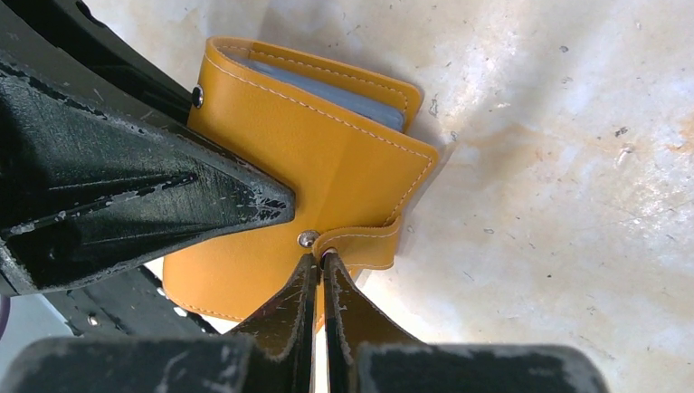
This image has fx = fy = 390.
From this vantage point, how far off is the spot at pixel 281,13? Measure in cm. 15.0 centimetres
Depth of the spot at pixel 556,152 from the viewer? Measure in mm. 122 millimetres
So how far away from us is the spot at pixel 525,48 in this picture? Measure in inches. 4.6 inches
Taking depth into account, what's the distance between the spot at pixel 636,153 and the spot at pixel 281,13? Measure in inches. 5.0 inches
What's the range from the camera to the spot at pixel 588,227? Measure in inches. 4.9 inches
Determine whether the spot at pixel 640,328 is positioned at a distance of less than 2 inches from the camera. no
